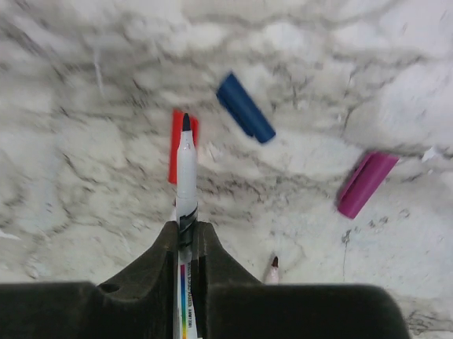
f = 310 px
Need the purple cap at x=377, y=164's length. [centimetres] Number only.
4.0
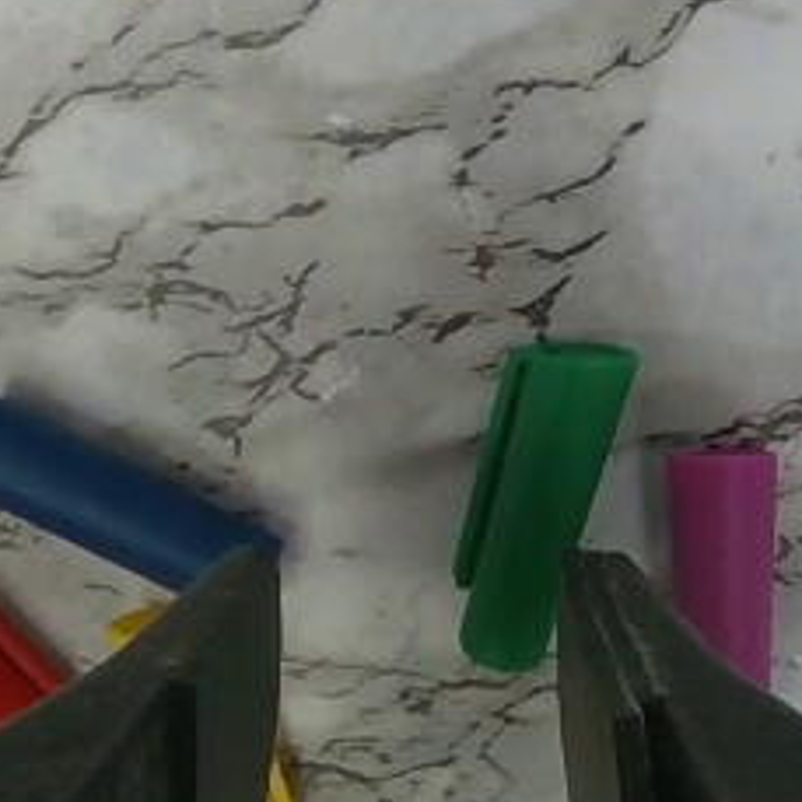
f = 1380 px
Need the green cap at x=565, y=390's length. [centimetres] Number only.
4.1
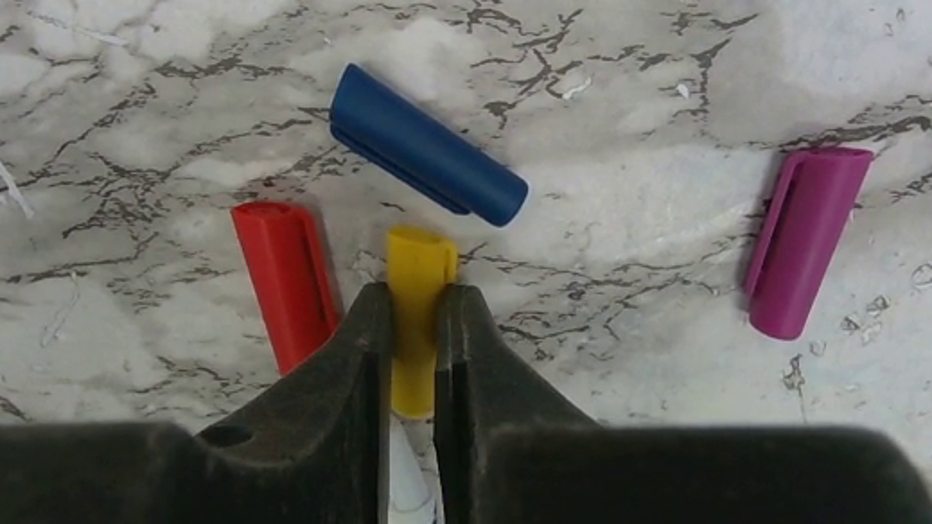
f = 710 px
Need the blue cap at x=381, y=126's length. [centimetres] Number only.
4.0
